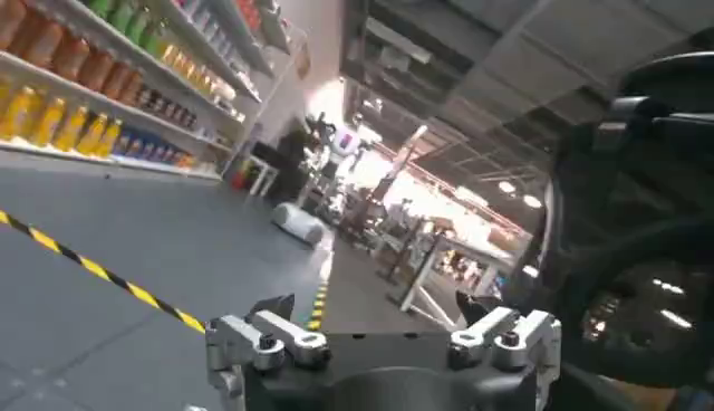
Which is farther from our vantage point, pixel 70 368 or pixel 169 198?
pixel 169 198

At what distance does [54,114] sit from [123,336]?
47.35 inches

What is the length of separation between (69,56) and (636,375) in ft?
7.183

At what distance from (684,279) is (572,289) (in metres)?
0.177

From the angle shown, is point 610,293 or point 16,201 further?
point 16,201

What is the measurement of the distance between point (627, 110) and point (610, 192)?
15.9 cm

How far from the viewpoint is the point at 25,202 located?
53.78 inches

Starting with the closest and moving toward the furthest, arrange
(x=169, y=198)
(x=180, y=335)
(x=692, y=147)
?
(x=692, y=147)
(x=180, y=335)
(x=169, y=198)

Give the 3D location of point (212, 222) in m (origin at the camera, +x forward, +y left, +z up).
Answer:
(2.679, 1.080, -0.074)

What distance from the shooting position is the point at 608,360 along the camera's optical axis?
2.219 ft

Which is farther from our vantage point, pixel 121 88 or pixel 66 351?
pixel 121 88

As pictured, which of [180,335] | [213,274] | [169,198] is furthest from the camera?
[169,198]

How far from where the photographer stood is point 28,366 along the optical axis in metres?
0.741

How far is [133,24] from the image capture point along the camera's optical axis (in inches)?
69.81

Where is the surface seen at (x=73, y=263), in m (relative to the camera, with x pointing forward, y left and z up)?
(1.177, 0.928, -0.162)

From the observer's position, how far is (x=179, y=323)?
1199 mm

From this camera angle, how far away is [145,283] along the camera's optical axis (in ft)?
4.323

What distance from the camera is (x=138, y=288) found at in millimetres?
1260

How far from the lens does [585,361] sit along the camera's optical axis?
0.716 meters

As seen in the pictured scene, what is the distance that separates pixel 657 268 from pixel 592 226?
0.130 m

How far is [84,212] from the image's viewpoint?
5.156 feet

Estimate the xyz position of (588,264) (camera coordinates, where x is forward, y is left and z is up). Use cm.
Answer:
(72.6, -45.0, -10.2)

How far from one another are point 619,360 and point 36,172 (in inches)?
89.43
